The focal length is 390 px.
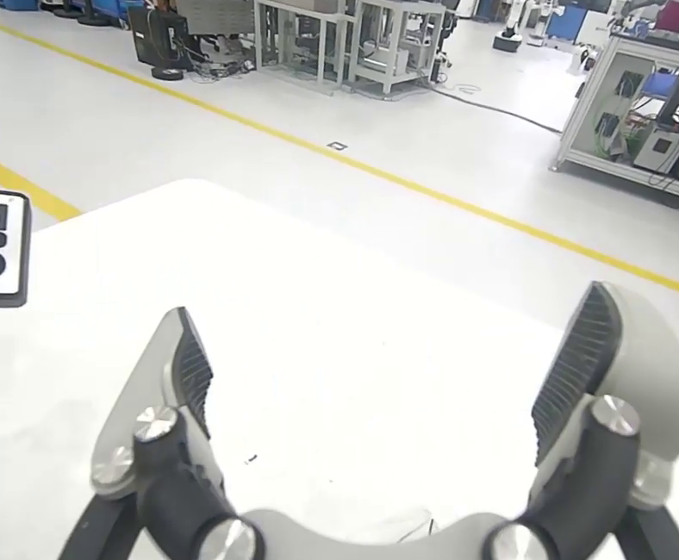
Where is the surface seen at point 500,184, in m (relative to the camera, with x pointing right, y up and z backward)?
(1.165, 0.681, -2.641)

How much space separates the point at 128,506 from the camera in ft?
0.27

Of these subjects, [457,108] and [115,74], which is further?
[457,108]

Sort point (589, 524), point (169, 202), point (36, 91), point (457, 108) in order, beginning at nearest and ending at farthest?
point (589, 524)
point (169, 202)
point (36, 91)
point (457, 108)

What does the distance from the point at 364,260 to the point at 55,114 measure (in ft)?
9.59

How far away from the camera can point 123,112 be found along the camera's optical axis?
2847 millimetres

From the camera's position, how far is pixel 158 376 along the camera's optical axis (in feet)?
0.31

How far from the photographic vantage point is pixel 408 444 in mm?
400

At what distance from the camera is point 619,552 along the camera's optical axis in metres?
0.33

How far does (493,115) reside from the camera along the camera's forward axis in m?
3.96

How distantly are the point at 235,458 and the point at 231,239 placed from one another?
0.38m

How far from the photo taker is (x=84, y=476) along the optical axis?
0.36m

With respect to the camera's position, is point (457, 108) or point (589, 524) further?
point (457, 108)

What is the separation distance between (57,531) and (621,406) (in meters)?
0.41

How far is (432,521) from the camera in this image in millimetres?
342

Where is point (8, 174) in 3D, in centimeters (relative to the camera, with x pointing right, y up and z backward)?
(-160.6, 51.8, -207.5)

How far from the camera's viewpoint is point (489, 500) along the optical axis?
0.36 m

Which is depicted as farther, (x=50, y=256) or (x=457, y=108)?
(x=457, y=108)

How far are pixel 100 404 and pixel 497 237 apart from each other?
209.1 centimetres

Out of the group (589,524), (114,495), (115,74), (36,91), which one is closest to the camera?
(589,524)

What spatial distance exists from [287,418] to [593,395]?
0.37m

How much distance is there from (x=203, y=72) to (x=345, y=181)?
7.384 ft

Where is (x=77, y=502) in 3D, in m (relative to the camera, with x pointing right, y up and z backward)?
(-0.214, -0.185, -0.342)
